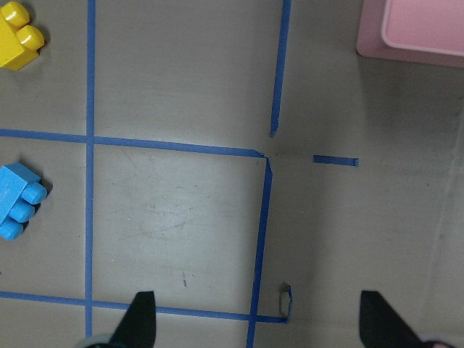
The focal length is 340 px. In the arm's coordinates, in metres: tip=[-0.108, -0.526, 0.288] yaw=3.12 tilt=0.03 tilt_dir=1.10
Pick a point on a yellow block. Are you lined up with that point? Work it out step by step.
Yellow block: at (17, 35)
Where the gripper would land: (247, 187)
Offset right in the image ≈ -0.269 m
Offset up in the image ≈ 0.194 m
Image right, in the arm's axes = (cos(yaw), sin(yaw)) = (cos(3.12), sin(3.12)) = (-1.000, 0.022)
Image up, in the arm's axes = (-sin(yaw), cos(yaw)) = (-0.022, -1.000)
Move = offset right × image right + offset up × image up = -0.269 × (-1.000, 0.022) + 0.194 × (-0.022, -1.000) = (0.265, -0.200) m
Goal = tip + move = (-0.108, -0.526) + (0.265, -0.200) = (0.157, -0.726) m
Distance to move = √(0.265² + (-0.200)²) = 0.332 m
Lined up (within 0.02 m)? 0.332 ≥ 0.02, so no
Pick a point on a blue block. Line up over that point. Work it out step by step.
Blue block: at (17, 211)
Where the gripper would land: (247, 187)
Offset right in the image ≈ -0.301 m
Offset up in the image ≈ -0.020 m
Image right, in the arm's axes = (cos(yaw), sin(yaw)) = (cos(3.12), sin(3.12)) = (-1.000, 0.022)
Image up, in the arm's axes = (-sin(yaw), cos(yaw)) = (-0.022, -1.000)
Move = offset right × image right + offset up × image up = -0.301 × (-1.000, 0.022) + (-0.020) × (-0.022, -1.000) = (0.301, 0.013) m
Goal = tip + move = (-0.108, -0.526) + (0.301, 0.013) = (0.193, -0.513) m
Distance to move = √(0.301² + 0.013²) = 0.301 m
Lined up already (within 0.02 m)? 0.301 ≥ 0.02, so no
